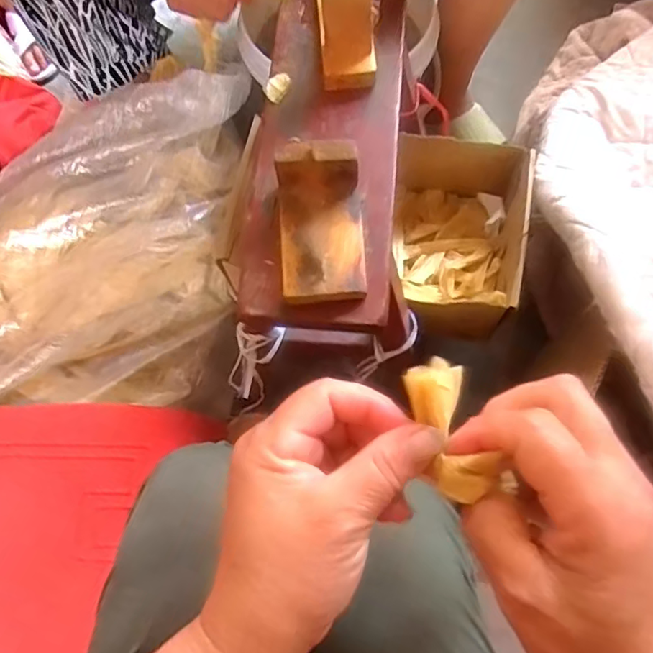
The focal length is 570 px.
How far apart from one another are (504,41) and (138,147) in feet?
2.298

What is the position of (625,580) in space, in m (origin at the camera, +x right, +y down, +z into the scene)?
(0.094, 0.080, 0.180)

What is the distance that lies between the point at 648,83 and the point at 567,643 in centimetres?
80.0

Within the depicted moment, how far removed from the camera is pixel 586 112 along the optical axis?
75.8cm

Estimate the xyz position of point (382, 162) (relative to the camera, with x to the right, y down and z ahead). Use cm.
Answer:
(4.6, -13.6, 47.7)

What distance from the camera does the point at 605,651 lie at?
0.181 metres

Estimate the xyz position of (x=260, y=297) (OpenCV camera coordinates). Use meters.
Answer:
(-0.051, -0.023, 0.446)

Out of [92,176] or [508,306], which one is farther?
[92,176]

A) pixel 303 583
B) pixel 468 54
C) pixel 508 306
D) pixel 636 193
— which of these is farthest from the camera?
pixel 468 54

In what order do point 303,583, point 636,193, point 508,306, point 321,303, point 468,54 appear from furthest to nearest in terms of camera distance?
1. point 468,54
2. point 636,193
3. point 508,306
4. point 321,303
5. point 303,583

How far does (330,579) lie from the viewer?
8.35 inches

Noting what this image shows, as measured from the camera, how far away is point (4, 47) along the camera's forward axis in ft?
3.444

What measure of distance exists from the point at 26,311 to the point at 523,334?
69.4cm

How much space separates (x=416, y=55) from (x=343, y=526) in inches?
27.16

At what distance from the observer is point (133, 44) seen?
0.813 m

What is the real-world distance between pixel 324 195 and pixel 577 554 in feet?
1.069

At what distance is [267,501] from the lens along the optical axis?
8.69 inches

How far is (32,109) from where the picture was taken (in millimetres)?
979

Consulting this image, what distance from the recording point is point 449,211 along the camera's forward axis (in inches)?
29.97

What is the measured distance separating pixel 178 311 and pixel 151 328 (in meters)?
0.042

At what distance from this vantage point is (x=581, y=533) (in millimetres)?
188

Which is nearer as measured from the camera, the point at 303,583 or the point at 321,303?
the point at 303,583
